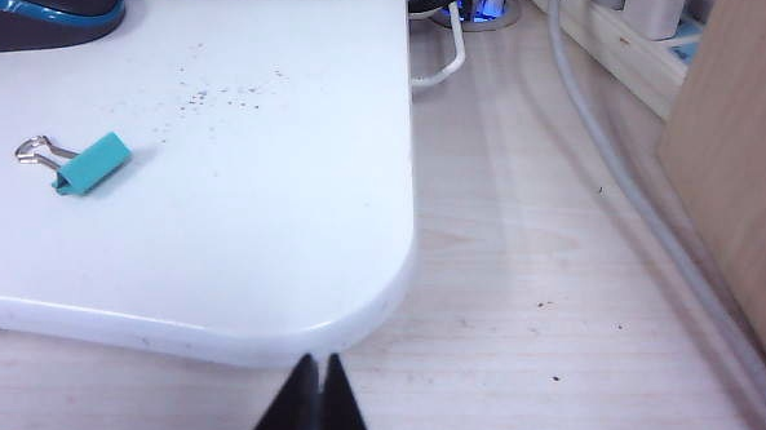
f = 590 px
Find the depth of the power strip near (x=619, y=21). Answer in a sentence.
The camera sees the power strip near (x=619, y=21) at a depth of 15.2in.
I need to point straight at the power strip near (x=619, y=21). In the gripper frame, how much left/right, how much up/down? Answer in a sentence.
The in-plane displacement from the gripper axis to the power strip near (x=619, y=21) amounts to 6.3in right and 2.3in down.
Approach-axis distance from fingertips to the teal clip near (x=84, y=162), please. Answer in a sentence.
The remaining forward travel before the fingers are even with the teal clip near (x=84, y=162) is 4.7in.
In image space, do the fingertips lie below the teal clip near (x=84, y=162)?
Yes.
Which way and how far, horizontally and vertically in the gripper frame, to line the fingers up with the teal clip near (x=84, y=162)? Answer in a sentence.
The sideways and vertical offset from the gripper's axis to the teal clip near (x=84, y=162) is 4.1in left and 1.7in down.
